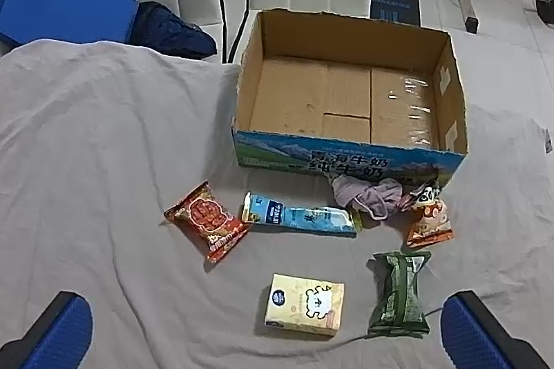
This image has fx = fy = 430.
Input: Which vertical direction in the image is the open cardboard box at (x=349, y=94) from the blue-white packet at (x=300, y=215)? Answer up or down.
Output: up
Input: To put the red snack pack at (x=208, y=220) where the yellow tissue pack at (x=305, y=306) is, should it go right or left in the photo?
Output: right
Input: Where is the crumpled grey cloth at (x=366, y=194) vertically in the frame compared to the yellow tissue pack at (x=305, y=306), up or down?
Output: up
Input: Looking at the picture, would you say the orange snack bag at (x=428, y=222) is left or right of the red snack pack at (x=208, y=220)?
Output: right
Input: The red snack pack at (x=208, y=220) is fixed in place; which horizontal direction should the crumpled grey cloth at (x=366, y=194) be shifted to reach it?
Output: left
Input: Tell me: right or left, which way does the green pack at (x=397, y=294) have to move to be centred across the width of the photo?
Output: left
